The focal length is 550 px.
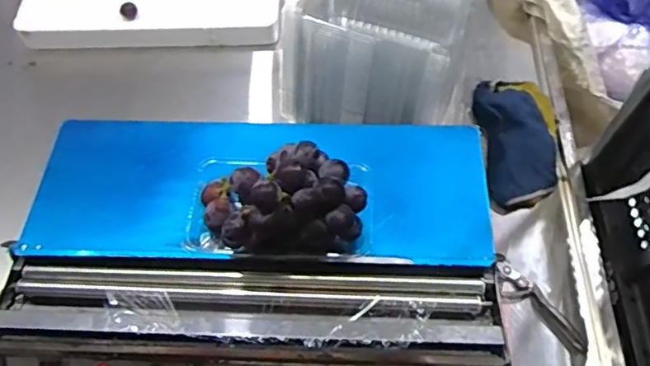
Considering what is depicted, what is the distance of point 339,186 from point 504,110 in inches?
16.11

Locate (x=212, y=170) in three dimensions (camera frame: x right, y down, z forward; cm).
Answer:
(-12.0, -1.4, 59.0)

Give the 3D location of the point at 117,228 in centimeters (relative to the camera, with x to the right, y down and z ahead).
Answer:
(-22.0, 4.8, 58.6)

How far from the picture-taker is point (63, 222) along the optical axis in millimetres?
590

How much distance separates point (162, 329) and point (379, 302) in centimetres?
20.5

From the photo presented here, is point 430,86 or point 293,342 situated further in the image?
point 430,86

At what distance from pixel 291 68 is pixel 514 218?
0.369m

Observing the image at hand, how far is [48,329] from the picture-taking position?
528 mm

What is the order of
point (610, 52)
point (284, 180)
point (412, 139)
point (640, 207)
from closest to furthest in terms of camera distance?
1. point (284, 180)
2. point (412, 139)
3. point (640, 207)
4. point (610, 52)

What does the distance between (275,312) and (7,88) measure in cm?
107.4

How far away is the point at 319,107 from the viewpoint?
729 mm

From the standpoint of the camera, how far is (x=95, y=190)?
0.617 metres

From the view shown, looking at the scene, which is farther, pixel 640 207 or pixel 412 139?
pixel 640 207

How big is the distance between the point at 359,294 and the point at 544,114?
46.5cm

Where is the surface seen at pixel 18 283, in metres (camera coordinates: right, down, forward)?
(-0.310, 0.102, 0.559)

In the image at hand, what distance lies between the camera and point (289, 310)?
1.776ft

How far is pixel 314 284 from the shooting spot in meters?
0.547

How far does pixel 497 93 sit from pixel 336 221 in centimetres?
45.9

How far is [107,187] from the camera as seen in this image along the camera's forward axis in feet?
2.035

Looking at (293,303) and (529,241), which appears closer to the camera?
(293,303)

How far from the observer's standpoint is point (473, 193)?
58.8 centimetres

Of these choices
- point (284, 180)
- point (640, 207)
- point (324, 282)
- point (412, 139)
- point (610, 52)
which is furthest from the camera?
point (610, 52)

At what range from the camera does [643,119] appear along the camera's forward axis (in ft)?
2.269
